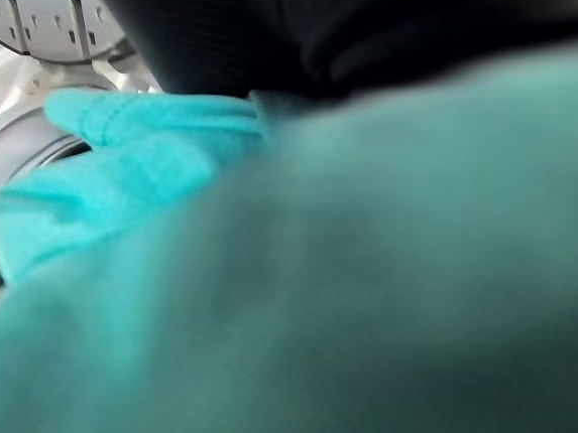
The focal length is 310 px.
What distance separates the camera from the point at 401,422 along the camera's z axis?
4.2 centimetres

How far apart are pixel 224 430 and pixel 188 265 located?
0.035m

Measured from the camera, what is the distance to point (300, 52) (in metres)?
0.069

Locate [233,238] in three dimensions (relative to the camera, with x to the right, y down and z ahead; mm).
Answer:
(-13, 5, 72)

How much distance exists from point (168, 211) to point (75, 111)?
0.197 feet

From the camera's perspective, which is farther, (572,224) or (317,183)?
(317,183)

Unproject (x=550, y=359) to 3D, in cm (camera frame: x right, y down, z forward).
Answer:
(3.7, 2.0, 4.1)

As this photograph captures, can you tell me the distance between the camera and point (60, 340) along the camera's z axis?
0.222 ft

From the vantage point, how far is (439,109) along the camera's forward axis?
2.36 inches

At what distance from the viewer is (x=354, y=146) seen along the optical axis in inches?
2.70

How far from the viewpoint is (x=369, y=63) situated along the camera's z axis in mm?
61

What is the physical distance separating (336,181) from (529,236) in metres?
0.036

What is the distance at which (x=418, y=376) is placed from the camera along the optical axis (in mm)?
45

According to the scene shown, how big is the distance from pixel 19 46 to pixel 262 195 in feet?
1.093

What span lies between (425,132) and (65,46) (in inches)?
13.03

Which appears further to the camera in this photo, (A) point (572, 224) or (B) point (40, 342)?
(B) point (40, 342)

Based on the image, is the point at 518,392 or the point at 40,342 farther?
the point at 40,342

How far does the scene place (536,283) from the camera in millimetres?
46

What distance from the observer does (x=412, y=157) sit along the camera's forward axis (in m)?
0.061

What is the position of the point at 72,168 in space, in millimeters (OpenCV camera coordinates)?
(-59, -13, 90)
